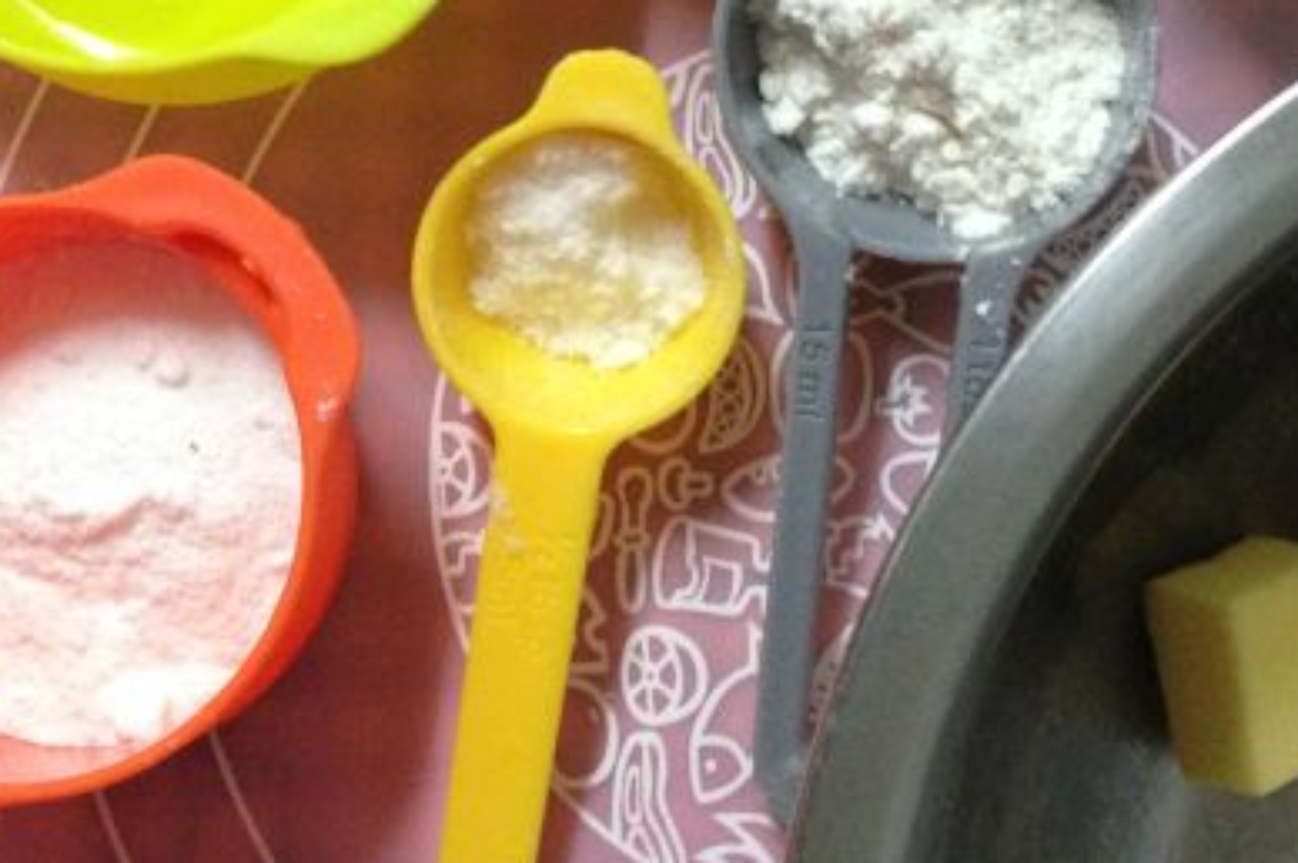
### What's the distance to the white flour at pixel (x=81, y=496) from the camera position?
0.331 m

### Camera-to-gray spoon handle at pixel (x=797, y=516) range?
0.321 m

### How far into the scene is the gray measuring spoon at pixel (x=881, y=225), counting from the camera?
0.325 m

### Depth reading at the point at (x=627, y=710)?
0.341 m

### Work out how far the point at (x=453, y=98) is from the camera's viewpoint.
0.350 m

### Tell me the distance between the camera and the point at (x=633, y=694).
0.341 m

